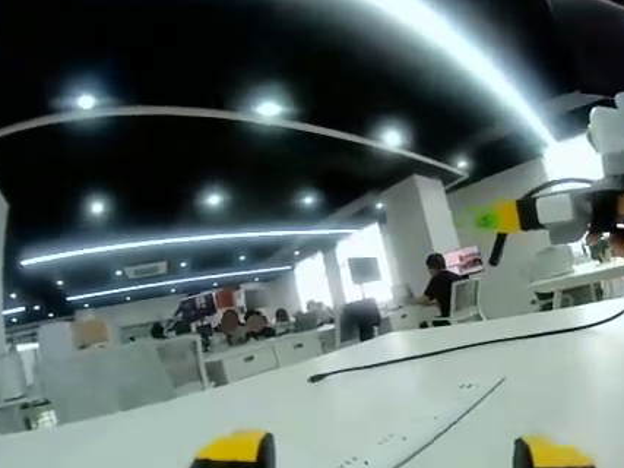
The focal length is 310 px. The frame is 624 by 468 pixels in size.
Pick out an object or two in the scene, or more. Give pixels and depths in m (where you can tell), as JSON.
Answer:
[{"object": "cable", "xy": [485, 342]}, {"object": "port strip", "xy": [401, 435], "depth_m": 0.215}]

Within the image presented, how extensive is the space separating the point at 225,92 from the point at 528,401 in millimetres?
3052

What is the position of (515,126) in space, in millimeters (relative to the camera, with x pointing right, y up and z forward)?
(2803, 1736, 3620)

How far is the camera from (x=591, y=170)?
2.982m

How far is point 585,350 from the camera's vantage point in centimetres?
24.2

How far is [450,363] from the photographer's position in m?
0.406

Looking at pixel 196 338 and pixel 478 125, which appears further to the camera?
pixel 478 125

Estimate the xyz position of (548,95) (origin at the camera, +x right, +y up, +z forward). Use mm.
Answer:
(2669, 1886, 2677)

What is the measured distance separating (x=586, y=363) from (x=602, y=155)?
0.732 ft

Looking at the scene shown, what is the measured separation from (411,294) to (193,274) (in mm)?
4457

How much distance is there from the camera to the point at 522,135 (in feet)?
12.482

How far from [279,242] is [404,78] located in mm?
4247

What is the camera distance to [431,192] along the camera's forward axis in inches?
173.88

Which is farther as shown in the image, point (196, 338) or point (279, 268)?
point (279, 268)

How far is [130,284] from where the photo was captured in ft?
17.624

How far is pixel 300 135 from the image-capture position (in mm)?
3588

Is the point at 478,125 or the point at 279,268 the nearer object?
the point at 478,125

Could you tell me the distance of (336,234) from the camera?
651.4 centimetres
